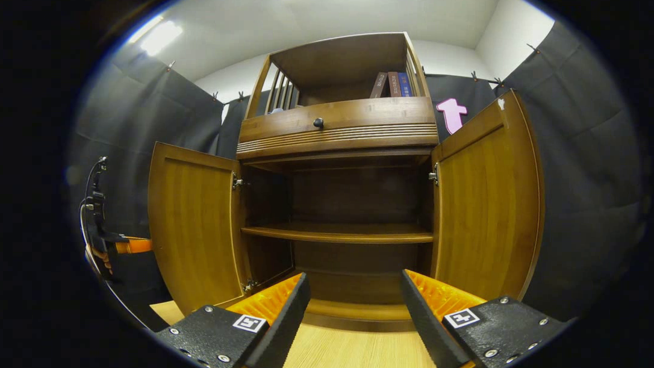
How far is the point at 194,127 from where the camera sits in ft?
3.32

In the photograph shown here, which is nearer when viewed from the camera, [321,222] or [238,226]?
[238,226]

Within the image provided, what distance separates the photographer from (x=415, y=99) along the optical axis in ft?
1.35

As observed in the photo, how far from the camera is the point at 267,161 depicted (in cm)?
54.1

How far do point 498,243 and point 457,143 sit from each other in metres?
0.20

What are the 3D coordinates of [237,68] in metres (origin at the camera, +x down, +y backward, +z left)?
(-1.874, -2.101, 1.372)

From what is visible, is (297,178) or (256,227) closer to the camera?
(256,227)

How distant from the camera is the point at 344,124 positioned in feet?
1.51

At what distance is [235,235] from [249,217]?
0.10 metres

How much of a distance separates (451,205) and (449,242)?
8.6 cm

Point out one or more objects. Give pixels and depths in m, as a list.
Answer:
- shoe cabinet (338, 143): 0.455 m

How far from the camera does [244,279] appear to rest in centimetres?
56.7

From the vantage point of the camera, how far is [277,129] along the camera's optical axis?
0.52 metres

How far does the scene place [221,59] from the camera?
2.01 m

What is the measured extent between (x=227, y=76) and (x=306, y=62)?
87.73 inches

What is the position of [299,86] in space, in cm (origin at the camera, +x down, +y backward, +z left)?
(-62.9, -96.8, 17.4)

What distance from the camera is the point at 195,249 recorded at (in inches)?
17.02

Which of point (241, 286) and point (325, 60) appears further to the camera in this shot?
point (325, 60)
